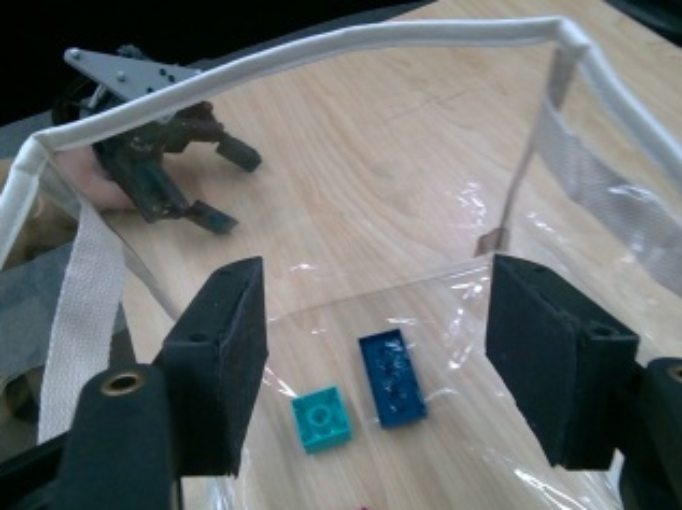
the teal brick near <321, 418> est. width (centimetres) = 3.4
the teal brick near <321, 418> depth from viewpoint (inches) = 11.9
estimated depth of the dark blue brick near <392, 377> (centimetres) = 31.7
